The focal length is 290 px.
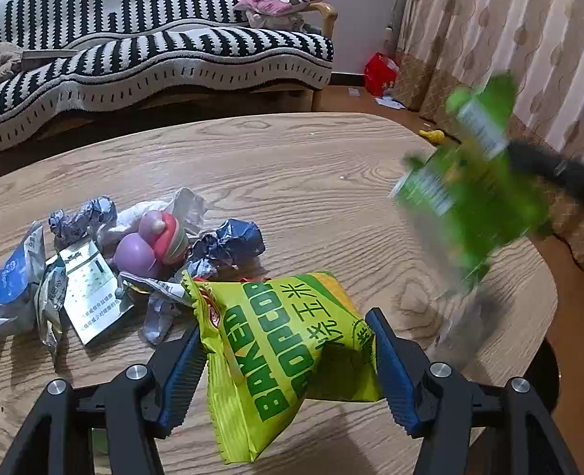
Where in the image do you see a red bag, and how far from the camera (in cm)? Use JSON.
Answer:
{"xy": [379, 74], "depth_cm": 195.3}

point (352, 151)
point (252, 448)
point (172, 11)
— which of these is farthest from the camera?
point (172, 11)

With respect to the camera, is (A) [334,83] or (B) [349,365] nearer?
(B) [349,365]

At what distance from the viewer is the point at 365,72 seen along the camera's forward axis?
2.038 meters

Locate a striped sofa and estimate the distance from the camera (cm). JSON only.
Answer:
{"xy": [142, 50], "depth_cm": 71.5}

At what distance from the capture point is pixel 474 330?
0.244 m

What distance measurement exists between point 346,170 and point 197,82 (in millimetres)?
734

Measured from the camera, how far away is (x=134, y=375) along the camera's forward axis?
0.067 metres

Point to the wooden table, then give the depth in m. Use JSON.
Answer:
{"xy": [284, 170], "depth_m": 0.367}

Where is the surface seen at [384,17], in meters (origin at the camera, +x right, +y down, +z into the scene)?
(0.734, -1.716, 1.726)

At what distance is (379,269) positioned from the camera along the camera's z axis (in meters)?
0.280

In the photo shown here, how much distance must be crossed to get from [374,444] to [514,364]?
0.181 metres

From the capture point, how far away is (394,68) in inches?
76.16

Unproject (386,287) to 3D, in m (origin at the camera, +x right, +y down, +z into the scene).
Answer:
(0.090, 0.047, 0.266)

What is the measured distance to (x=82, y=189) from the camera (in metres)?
0.290

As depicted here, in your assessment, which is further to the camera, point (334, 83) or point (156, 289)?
point (334, 83)

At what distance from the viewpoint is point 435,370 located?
0.071 m

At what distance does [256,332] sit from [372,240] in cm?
23.9

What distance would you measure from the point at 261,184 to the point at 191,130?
0.171 meters

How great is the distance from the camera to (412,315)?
0.814ft

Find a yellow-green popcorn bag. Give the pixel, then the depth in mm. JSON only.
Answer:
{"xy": [280, 332], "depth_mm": 88}
